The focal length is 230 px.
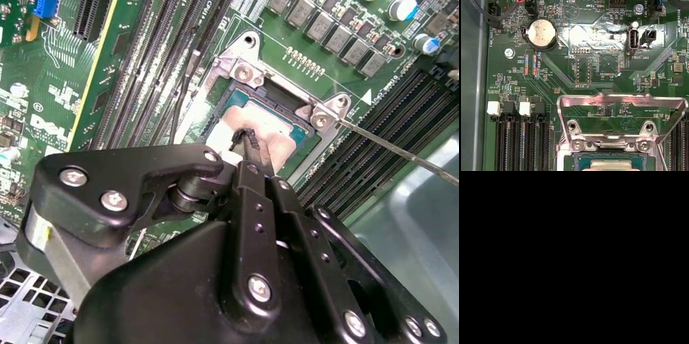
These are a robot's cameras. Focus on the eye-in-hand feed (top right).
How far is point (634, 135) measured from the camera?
0.159 metres

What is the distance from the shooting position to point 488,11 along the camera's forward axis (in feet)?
0.570

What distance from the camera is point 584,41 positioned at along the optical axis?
173 millimetres

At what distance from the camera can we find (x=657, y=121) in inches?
6.41

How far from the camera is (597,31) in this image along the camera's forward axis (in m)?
0.173

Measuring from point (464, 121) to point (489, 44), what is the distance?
0.059 m

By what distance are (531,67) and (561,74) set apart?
0.073ft

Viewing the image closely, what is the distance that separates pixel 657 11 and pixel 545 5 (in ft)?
0.269

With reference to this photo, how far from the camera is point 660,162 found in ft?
0.517

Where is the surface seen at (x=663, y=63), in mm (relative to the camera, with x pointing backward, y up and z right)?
(-167, 16, 66)

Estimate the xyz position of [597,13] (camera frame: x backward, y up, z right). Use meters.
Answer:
(-0.175, 0.054, 0.017)

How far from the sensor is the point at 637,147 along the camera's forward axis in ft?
0.518

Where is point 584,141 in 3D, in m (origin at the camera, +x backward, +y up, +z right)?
(-0.160, -0.039, 0.007)

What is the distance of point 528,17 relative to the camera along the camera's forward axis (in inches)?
7.01

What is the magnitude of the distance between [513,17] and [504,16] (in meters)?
0.016

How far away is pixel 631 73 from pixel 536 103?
0.071 metres

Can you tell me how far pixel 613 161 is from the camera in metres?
0.156

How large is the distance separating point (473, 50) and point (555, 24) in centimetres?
5.9
